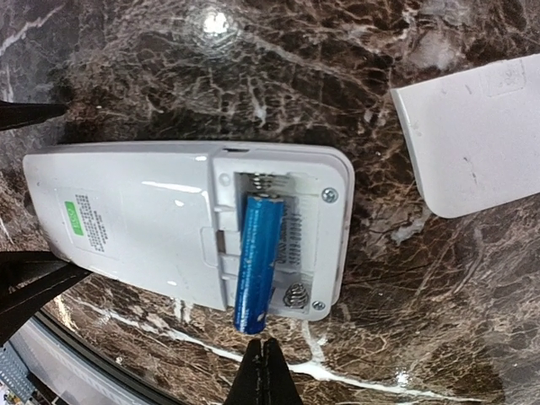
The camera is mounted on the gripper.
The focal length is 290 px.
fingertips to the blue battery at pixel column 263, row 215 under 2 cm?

no

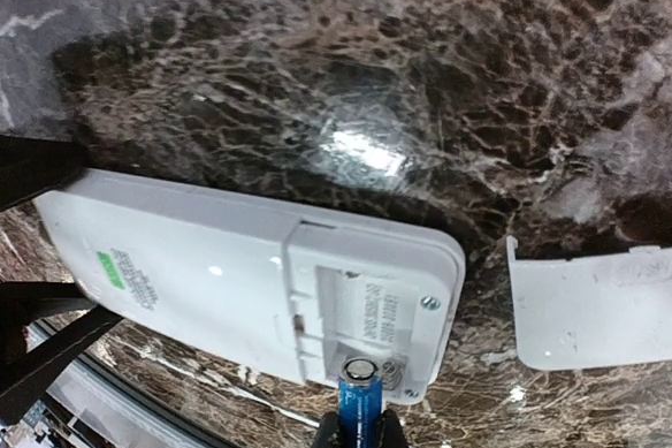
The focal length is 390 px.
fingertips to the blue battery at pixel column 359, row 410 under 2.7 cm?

yes

